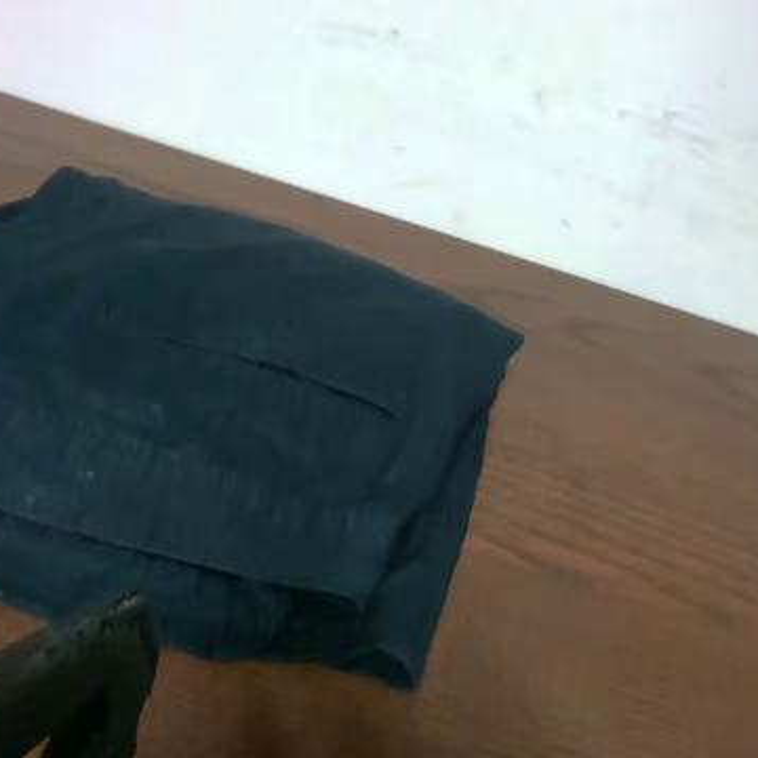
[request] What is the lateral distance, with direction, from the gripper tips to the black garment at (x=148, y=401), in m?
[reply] 0.131 m to the left
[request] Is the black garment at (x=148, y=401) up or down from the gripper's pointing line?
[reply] down
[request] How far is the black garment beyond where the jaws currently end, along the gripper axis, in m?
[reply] 0.169 m
